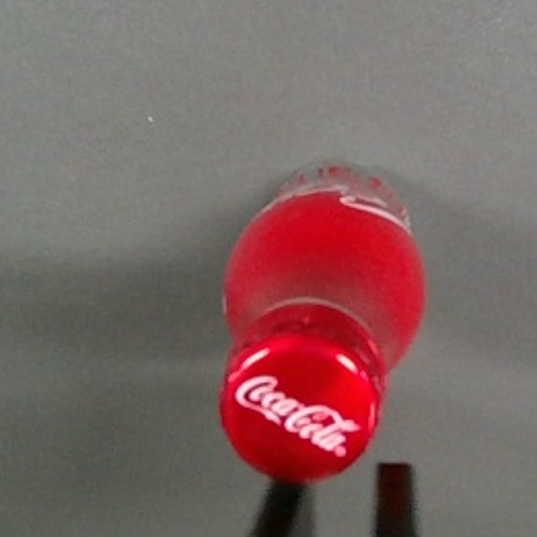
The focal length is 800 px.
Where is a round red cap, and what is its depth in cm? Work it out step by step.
Location: (303, 398)
Endpoints: (222, 387), (376, 425)
Apparent span = sqrt((376 - 222)^2 + (425 - 387)^2) = 159 px
True span: about 2.5 cm
Depth = focal length * true span / apparent span = 800 * 2.5 / 159 = 12.6 cm
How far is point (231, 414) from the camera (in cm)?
12.4
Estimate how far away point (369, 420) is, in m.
0.126
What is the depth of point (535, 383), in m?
0.324
